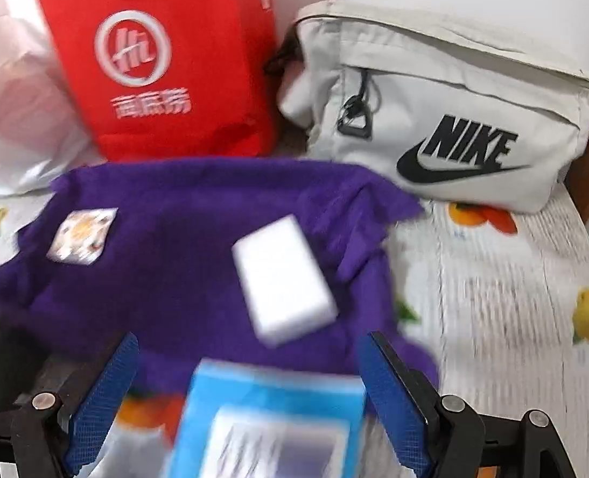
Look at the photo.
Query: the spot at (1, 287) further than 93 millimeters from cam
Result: Yes.
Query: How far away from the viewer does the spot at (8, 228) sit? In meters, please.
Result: 0.318
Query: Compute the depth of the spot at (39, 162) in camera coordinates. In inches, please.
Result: 12.8
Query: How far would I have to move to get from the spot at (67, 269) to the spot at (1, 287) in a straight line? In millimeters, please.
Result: 73
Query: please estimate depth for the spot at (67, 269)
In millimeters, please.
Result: 267
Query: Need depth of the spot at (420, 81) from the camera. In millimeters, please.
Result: 245
